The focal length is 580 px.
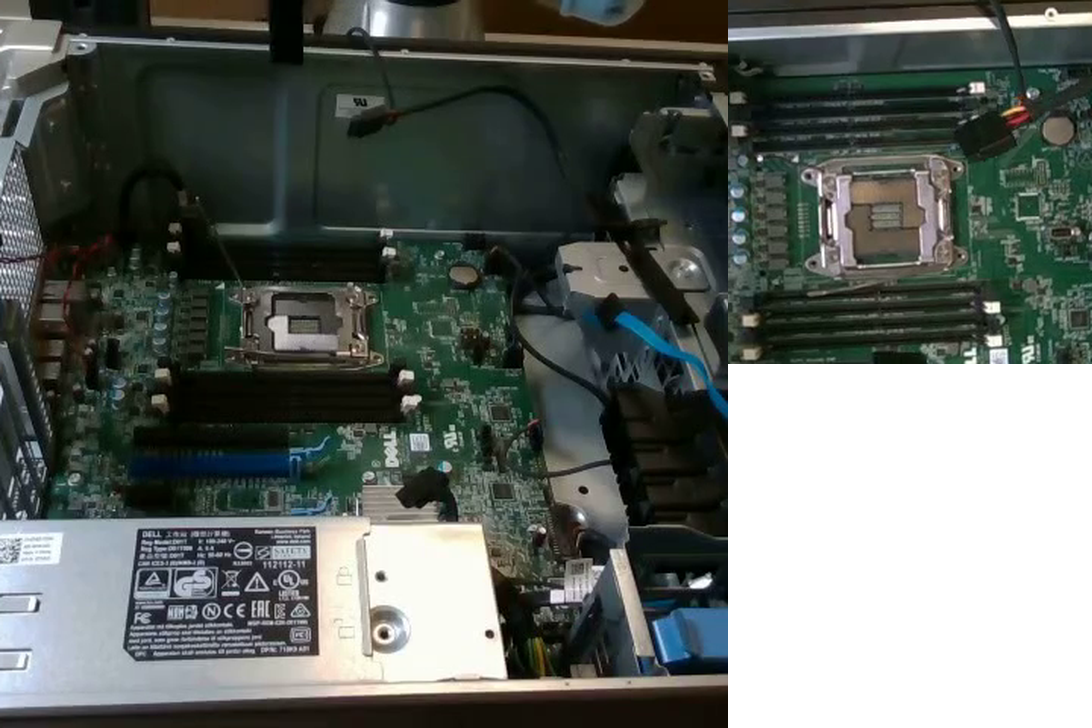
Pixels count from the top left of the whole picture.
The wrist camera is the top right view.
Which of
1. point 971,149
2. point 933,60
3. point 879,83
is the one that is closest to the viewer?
point 971,149

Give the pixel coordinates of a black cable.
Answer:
(1009,38)

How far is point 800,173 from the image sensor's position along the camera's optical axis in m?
0.36

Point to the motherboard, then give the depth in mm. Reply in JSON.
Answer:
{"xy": [1039, 218], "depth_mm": 381}

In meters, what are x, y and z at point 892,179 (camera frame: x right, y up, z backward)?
(-0.012, 0.002, -0.368)

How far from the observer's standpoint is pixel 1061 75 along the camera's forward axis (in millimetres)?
380

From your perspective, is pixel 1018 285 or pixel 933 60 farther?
pixel 1018 285

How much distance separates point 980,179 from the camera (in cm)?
37.7

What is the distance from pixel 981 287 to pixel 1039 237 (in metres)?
0.05

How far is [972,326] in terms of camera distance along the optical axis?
37.4 centimetres

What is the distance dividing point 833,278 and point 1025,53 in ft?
0.59

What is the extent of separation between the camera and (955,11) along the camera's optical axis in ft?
0.73

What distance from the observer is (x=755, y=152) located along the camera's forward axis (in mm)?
359

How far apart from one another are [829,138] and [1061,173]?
0.497 feet

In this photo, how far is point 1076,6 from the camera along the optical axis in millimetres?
229

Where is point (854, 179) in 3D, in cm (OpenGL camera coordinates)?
(-3.6, 0.2, -36.5)

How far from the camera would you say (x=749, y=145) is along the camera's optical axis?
35.7cm

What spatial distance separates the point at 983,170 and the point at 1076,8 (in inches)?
6.34

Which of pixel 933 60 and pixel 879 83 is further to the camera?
pixel 879 83
